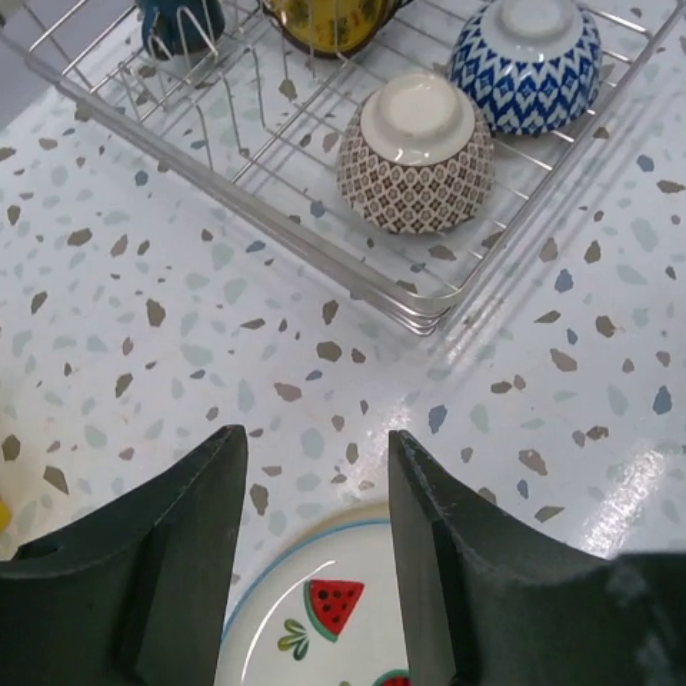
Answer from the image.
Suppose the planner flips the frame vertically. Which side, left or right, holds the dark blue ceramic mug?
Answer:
left
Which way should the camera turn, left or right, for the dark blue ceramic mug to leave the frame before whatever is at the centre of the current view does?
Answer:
right
